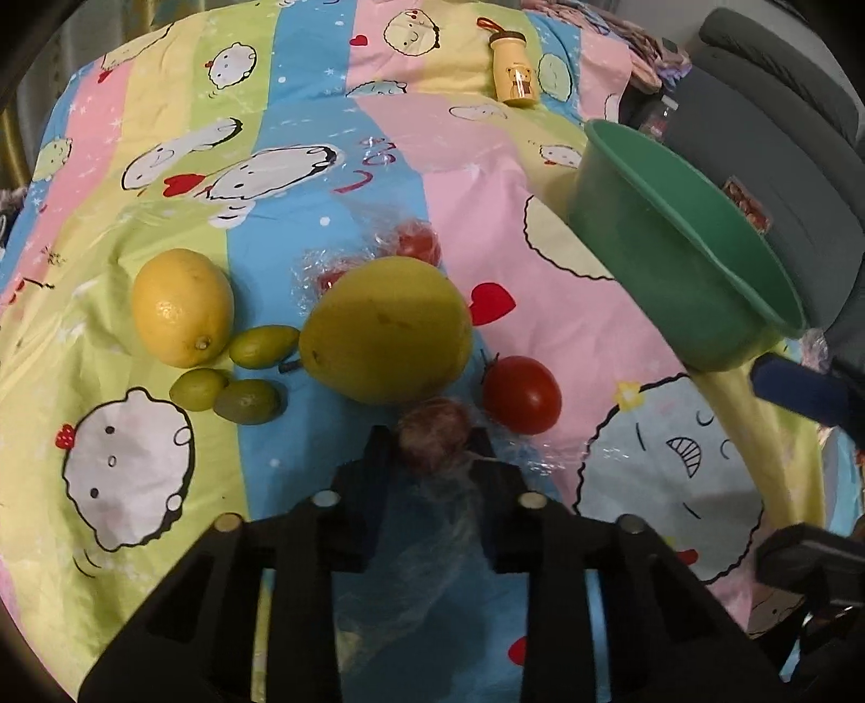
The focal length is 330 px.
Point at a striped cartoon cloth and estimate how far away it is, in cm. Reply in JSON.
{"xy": [325, 163], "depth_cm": 20.4}
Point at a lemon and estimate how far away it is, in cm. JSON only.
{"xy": [183, 306], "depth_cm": 10.7}
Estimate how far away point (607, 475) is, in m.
0.122
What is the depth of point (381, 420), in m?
0.133
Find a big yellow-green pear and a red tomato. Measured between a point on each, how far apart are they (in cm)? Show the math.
Big yellow-green pear: at (387, 330), depth: about 9.4 cm
Red tomato: at (520, 393), depth: about 11.7 cm
Difference across the image: about 5.0 cm
Depth difference = 11.7 - 9.4 = 2.3 cm
Straight-line distance = sqrt(difference across the image^2 + depth difference^2) = sqrt(5.0^2 + 2.3^2) = 5.5 cm
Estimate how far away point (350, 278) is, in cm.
10.6
